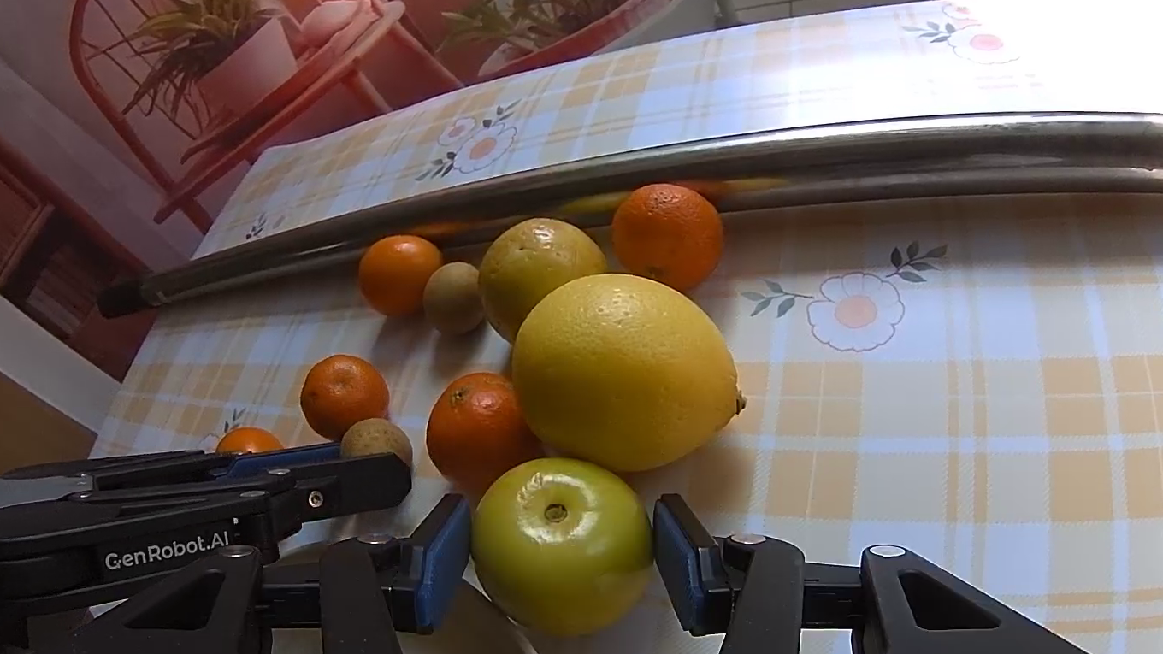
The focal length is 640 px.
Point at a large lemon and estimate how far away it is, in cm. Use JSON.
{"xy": [622, 371], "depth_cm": 15.8}
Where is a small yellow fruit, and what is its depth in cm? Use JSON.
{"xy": [370, 437], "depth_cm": 22.2}
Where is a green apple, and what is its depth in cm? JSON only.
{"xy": [560, 533], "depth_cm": 13.0}
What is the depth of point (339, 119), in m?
0.820
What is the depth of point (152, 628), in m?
0.063
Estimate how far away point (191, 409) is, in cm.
34.3
